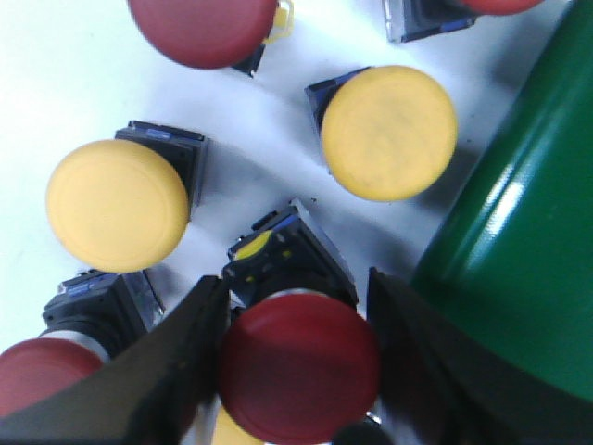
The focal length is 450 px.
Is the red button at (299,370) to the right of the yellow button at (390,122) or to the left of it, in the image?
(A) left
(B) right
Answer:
A
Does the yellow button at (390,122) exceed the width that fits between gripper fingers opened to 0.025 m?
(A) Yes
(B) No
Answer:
A
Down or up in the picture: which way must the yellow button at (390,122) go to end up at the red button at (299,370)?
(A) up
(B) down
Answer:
B
